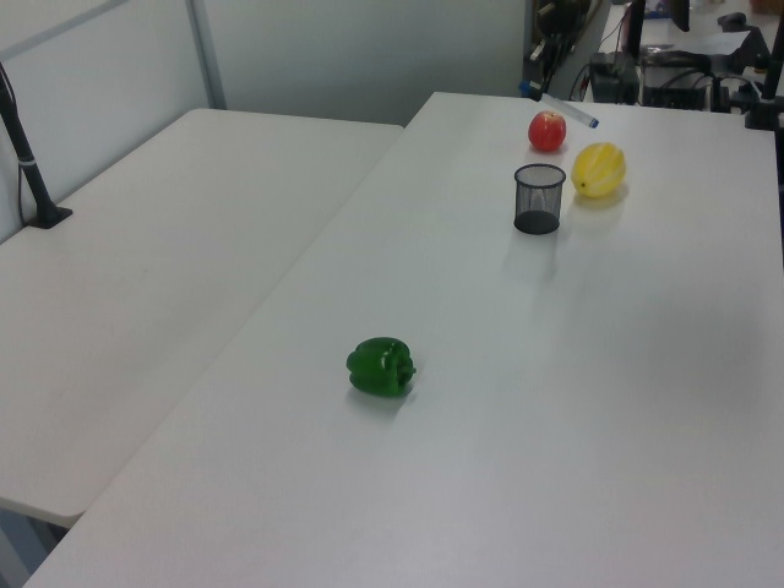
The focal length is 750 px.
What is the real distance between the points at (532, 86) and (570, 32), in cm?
11.3
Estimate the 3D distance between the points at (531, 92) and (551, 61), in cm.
6.6
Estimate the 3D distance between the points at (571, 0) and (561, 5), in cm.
1.5
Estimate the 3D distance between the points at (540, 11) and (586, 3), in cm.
6.4
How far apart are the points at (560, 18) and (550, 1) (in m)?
0.028
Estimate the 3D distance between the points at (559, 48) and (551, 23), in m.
0.047
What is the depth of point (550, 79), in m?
1.189
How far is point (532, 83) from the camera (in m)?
1.179
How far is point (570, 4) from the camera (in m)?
1.066
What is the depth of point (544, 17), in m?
1.085
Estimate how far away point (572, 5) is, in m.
1.064
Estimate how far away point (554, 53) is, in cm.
112.7
